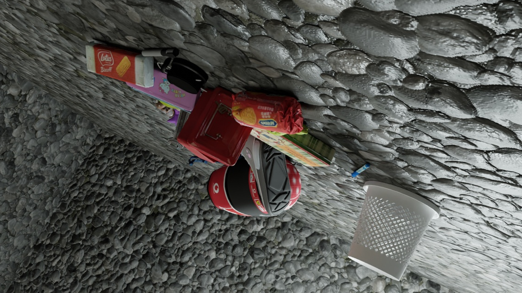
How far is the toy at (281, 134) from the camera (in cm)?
91.2
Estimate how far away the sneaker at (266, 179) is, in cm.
117.8
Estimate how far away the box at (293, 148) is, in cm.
102.4
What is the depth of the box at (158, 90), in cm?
109.2
